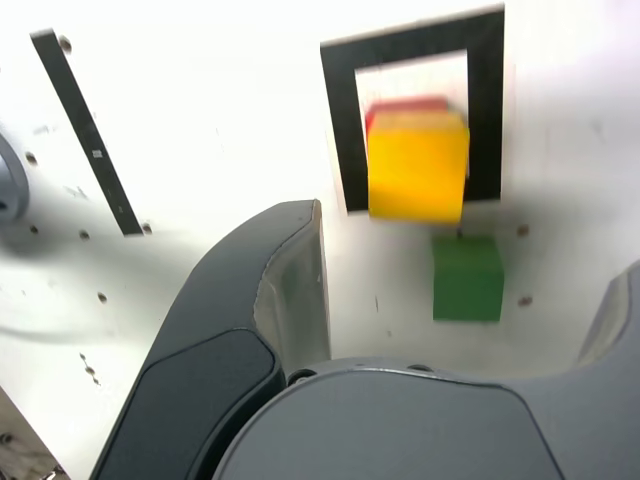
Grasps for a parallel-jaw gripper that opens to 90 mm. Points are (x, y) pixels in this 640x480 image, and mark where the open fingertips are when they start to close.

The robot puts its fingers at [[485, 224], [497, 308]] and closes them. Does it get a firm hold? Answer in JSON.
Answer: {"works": true}

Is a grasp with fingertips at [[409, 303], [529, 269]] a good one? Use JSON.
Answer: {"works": true}

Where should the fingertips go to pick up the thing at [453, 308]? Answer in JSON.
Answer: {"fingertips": [[414, 269], [513, 271]]}

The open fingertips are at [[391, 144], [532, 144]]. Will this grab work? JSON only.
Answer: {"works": false, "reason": "finger_hits_object"}

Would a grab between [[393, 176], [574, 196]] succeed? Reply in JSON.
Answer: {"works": false, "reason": "finger_hits_object"}

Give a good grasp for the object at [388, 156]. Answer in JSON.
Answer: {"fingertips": [[350, 156], [483, 158]]}

